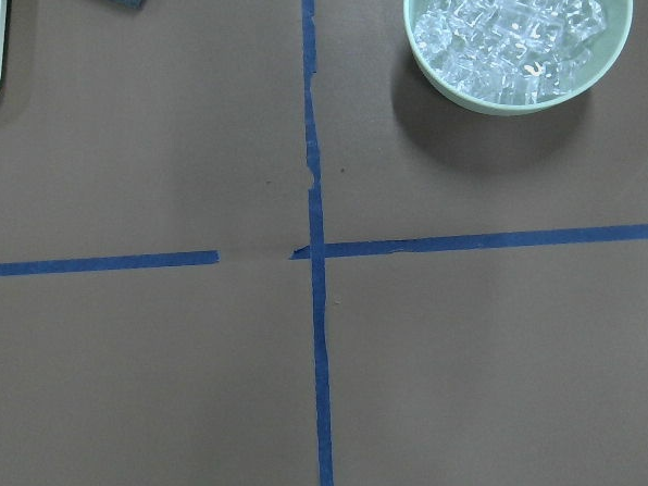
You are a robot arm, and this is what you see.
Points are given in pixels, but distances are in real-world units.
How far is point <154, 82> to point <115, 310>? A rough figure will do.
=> 17 centimetres
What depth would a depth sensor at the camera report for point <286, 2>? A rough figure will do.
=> 38 centimetres
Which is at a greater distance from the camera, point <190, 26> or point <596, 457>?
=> point <190, 26>
